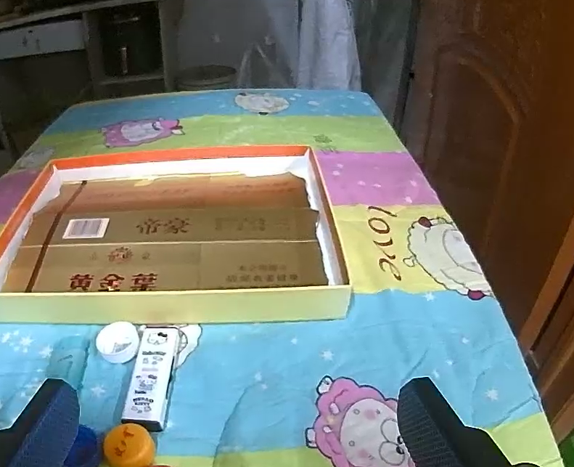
Measured point to point, the surface at column 337, row 30 and the surface at column 178, row 136 are 114.6 centimeters apart.
The range from the camera to the surface at column 440, row 38 is 104.2 centimeters.
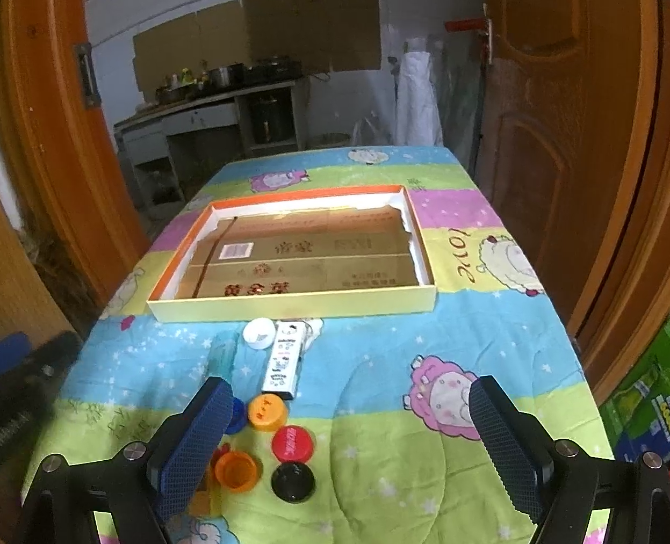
Measured point to point, the surface at column 350, row 85 and the surface at column 219, row 394 are 232.0 centimeters apart.
The range from the camera to the surface at column 219, row 394 is 10.1 centimeters.
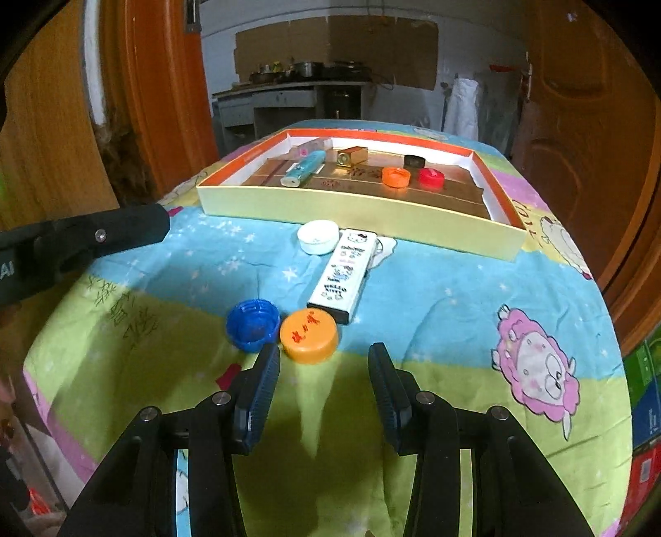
Measured point to point, the surface at column 349, row 136 and the surface at column 477, row 158 are 19.5 centimeters apart.
The range from the camera to the surface at column 349, row 136 is 34.7 centimeters.
